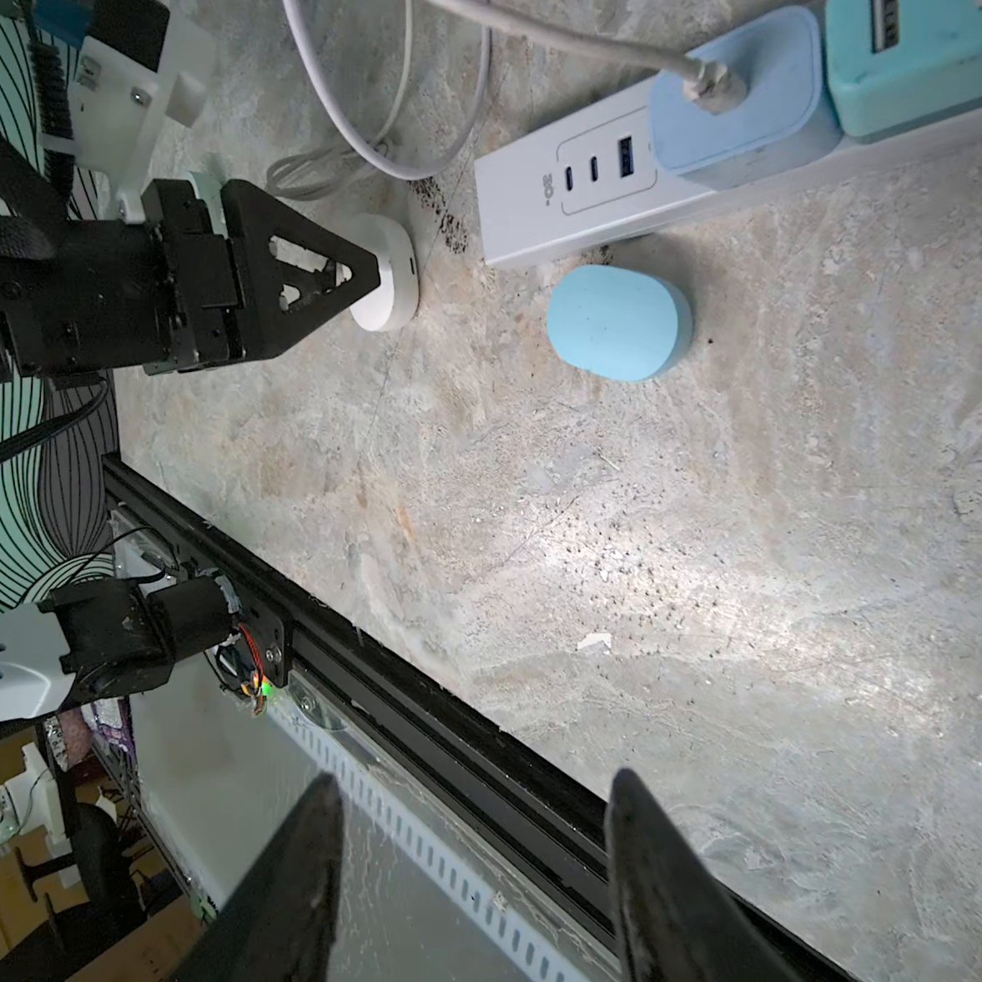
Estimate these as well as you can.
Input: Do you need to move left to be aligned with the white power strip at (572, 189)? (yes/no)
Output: No
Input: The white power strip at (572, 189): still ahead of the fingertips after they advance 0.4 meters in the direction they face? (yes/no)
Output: No
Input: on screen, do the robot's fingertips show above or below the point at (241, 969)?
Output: Above
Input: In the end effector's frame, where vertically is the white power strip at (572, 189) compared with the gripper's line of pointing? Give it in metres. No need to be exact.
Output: 0.08 meters up
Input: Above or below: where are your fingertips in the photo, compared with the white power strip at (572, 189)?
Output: Below
